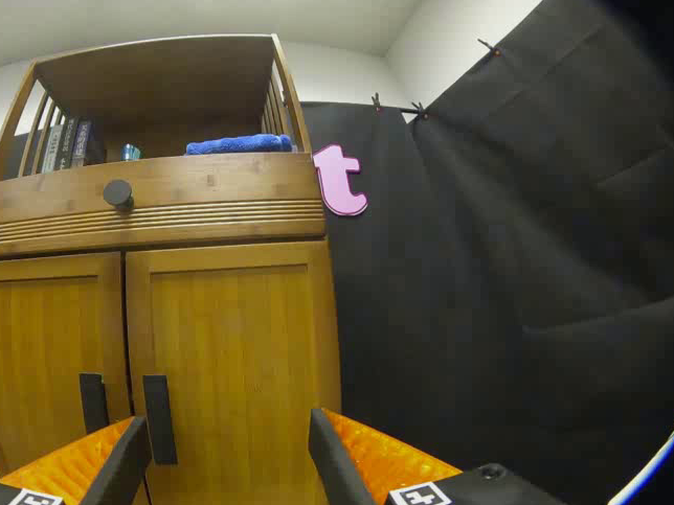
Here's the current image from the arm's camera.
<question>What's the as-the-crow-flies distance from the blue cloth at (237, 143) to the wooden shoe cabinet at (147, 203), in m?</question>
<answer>0.199 m</answer>
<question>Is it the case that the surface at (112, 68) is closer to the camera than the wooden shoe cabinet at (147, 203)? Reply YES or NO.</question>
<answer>NO</answer>
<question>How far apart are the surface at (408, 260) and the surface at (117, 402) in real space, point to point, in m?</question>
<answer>1.042 m</answer>
